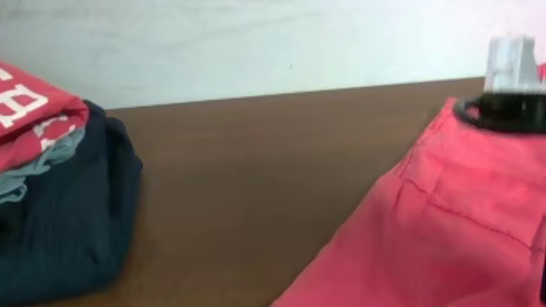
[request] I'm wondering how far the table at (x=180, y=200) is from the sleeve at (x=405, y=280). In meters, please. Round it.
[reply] 0.19
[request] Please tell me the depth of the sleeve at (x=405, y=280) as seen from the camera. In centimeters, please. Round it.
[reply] 35
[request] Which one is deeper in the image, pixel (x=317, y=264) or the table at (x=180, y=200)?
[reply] table at (x=180, y=200)
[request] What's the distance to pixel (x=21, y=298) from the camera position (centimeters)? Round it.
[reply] 31
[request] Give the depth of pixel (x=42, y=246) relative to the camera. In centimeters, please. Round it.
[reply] 32
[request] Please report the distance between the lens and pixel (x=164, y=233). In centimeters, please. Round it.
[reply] 40
